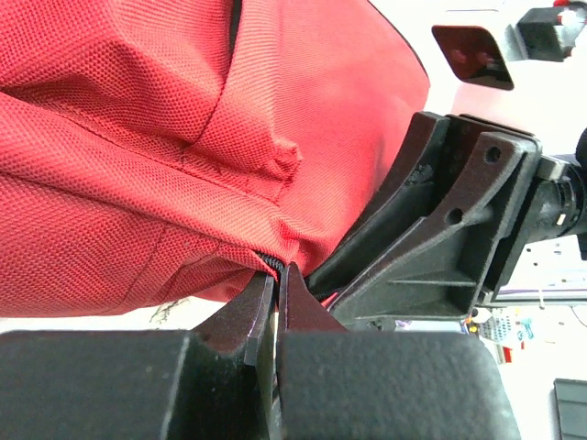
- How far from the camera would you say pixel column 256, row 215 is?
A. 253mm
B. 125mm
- B
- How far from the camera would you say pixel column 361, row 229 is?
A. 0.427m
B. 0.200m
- B
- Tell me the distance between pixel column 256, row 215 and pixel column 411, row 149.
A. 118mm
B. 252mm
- A
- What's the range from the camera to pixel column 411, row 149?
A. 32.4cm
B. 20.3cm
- B
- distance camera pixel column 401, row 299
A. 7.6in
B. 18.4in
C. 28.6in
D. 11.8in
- A
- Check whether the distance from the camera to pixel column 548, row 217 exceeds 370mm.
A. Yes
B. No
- B
